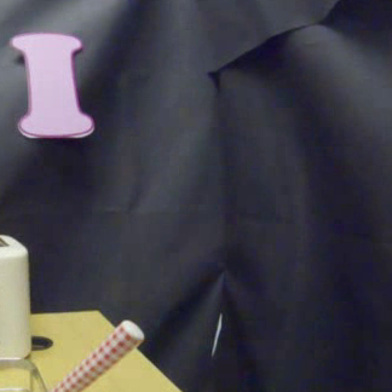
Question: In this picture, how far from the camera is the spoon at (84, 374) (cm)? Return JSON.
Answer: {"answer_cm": 15.8}

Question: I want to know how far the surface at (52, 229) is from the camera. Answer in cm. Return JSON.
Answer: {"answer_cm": 76.6}

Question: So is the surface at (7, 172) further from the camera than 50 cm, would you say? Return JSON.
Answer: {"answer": true}

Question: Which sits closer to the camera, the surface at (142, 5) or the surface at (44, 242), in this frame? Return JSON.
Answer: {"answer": "surface at (44, 242)"}

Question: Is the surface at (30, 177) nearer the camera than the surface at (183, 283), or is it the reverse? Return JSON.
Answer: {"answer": "surface at (30, 177)"}

